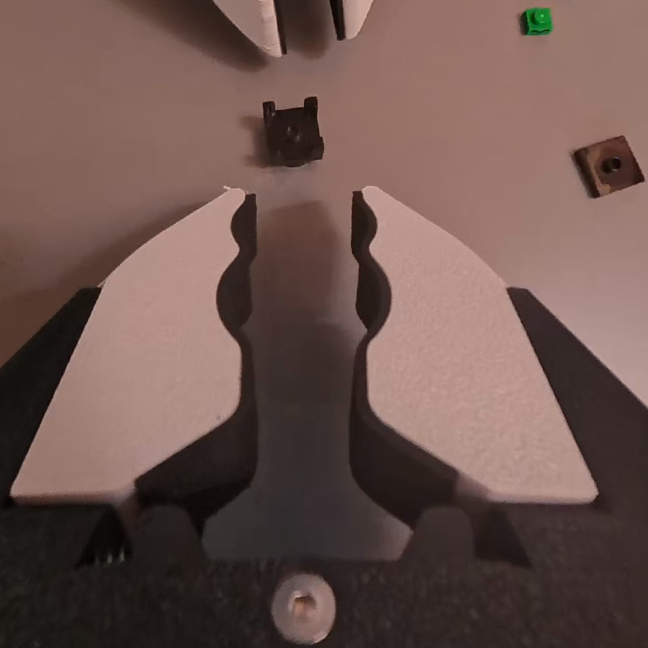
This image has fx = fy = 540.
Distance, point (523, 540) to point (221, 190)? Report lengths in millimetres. 125
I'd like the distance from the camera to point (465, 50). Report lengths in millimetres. 164
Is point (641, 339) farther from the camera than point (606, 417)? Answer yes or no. yes
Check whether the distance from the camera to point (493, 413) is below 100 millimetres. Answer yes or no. yes
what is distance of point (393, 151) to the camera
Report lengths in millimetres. 161
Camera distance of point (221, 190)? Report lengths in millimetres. 157
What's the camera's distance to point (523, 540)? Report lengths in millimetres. 64
